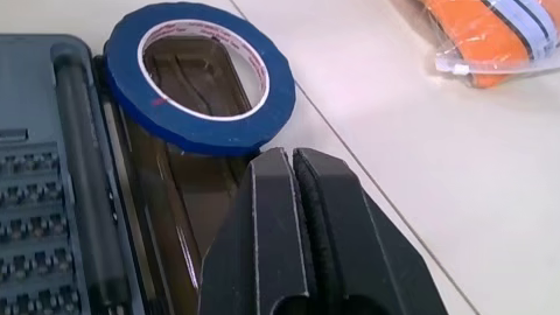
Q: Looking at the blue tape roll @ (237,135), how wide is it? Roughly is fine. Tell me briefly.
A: Close to 0.11 m.
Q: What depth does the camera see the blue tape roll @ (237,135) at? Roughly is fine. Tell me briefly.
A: Depth: 0.25 m.
